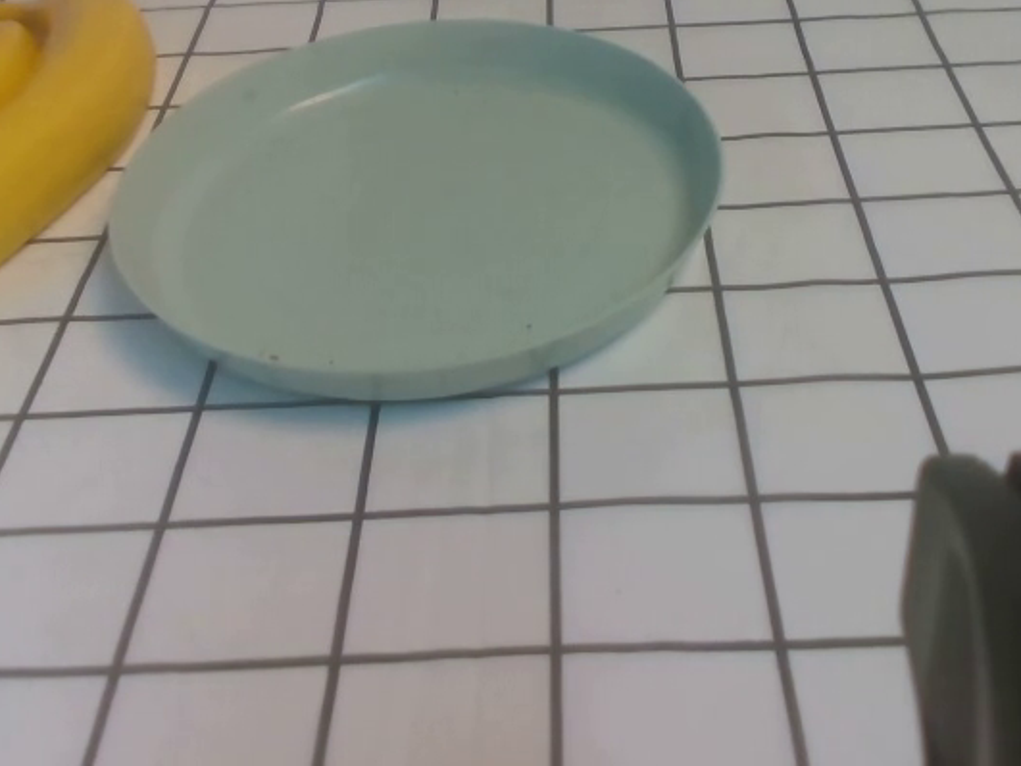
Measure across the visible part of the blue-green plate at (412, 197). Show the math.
Real span ~ 19.5 cm
Edge pixels: (110, 248), (721, 175)
Apparent span = sqrt((721 - 110)**2 + (248 - 175)**2) = 615 px
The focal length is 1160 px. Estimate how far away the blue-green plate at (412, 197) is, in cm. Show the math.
Distance from the camera = focal length * real span / apparent span = 1160 * 19.5 / 615 = 36.8 cm
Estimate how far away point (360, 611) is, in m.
0.276
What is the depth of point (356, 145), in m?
0.430
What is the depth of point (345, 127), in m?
0.438
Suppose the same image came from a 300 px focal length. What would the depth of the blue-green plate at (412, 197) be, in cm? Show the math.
Distance from the camera = focal length * real span / apparent span = 300 * 19.5 / 615 = 9.5 cm
